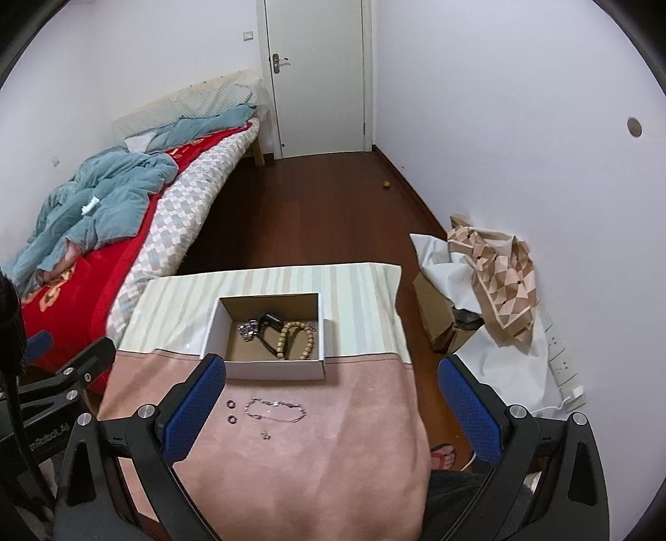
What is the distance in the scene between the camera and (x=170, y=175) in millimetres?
845

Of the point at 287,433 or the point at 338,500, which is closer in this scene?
the point at 338,500

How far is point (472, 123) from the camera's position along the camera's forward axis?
75.7cm

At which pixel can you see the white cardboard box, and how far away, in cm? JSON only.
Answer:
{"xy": [266, 370], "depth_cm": 34.9}

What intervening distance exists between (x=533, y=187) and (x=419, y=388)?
753mm

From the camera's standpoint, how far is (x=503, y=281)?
65.5 centimetres

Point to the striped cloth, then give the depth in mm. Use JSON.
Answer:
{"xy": [354, 291], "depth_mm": 502}

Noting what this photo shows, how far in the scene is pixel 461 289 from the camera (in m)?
0.790

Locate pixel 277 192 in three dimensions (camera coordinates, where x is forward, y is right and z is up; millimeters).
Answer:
(1741, -384, 654)

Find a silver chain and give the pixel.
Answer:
(248, 327)

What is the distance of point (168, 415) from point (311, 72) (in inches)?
94.96

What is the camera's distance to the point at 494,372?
0.615 meters

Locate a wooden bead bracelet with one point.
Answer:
(296, 335)

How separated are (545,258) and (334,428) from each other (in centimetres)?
72.9

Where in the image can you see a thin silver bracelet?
(275, 409)

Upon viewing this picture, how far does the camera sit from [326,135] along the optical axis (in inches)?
83.20

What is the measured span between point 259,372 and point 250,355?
65 millimetres

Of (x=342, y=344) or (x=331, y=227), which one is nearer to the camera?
(x=342, y=344)

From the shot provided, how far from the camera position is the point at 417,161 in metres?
1.392

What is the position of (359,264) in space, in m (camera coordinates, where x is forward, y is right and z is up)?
(0.552, 0.060, 0.039)

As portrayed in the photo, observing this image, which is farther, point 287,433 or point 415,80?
point 415,80

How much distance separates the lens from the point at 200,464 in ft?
0.913
